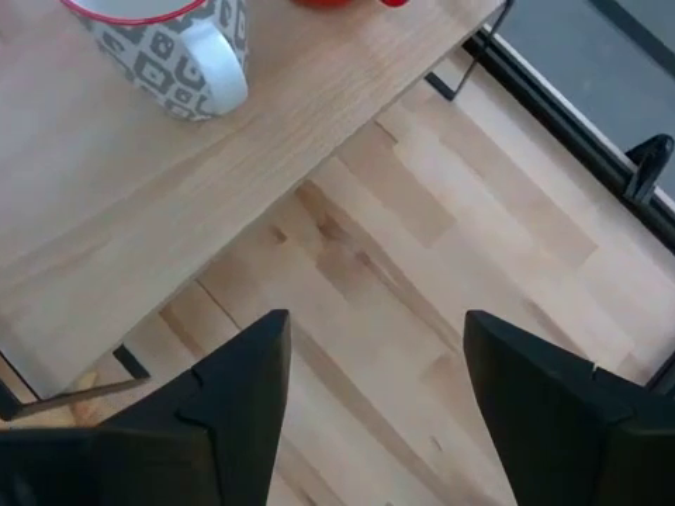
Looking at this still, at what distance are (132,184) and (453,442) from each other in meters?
0.33

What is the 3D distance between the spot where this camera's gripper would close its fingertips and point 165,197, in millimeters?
214

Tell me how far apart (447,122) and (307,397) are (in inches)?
11.77

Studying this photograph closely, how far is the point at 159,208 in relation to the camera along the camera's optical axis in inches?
10.97

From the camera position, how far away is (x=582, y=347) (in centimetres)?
42.2

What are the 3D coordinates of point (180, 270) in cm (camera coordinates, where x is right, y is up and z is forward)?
(-9.3, -1.0, 27.2)

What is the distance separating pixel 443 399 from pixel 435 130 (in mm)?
261

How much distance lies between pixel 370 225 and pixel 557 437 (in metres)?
0.37

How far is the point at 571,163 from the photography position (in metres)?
0.46

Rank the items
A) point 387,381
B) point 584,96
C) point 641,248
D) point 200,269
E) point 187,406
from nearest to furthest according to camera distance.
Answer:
point 187,406 < point 200,269 < point 387,381 < point 641,248 < point 584,96

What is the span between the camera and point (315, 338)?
412 mm

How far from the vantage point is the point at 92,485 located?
0.115 ft

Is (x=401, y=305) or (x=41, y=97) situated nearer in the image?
(x=41, y=97)

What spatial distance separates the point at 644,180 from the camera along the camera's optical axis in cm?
42.3

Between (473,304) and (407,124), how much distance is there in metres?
0.19

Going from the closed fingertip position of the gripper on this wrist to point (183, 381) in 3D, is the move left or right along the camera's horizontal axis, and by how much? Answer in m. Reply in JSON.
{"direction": "left", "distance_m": 0.036}

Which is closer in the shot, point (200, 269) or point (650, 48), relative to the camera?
point (200, 269)

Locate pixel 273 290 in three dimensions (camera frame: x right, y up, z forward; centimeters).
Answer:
(-5.8, -3.4, 42.0)

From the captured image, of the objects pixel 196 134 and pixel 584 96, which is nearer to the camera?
pixel 196 134

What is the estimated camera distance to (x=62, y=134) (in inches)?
11.12

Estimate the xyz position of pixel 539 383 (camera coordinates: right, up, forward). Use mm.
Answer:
(34, -22, 75)

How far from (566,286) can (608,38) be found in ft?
4.98

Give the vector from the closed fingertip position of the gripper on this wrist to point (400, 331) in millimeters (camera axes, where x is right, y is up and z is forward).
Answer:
(44, -52, 308)

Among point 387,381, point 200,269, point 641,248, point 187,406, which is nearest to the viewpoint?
point 187,406

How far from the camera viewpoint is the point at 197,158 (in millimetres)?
286

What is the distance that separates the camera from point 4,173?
10.90 inches

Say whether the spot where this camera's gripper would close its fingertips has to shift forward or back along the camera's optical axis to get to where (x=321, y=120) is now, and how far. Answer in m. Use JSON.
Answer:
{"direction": "forward", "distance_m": 0.186}
